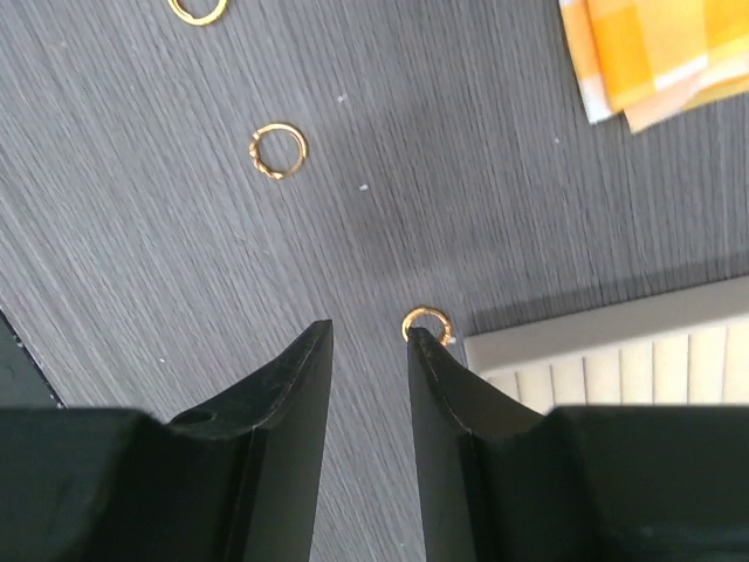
**Question:** tcp to the orange checked cloth @ (651, 59) along the approach axis, how far
A. 1.8 inches
B. 8.6 inches
C. 5.1 inches
D. 3.0 inches
**Answer:** D

**Question:** is the orange checked cloth @ (651, 59) more right than the gripper fingers
A. Yes
B. No
**Answer:** A

